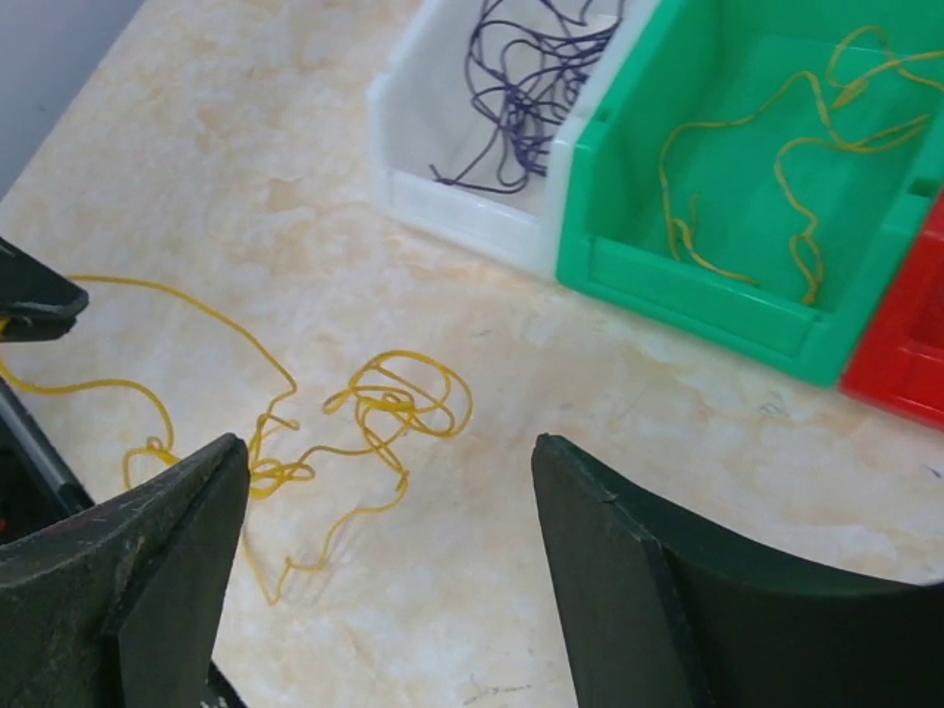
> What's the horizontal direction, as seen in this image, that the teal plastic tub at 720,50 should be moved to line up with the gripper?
Left.
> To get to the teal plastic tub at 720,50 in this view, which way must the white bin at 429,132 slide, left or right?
Right.
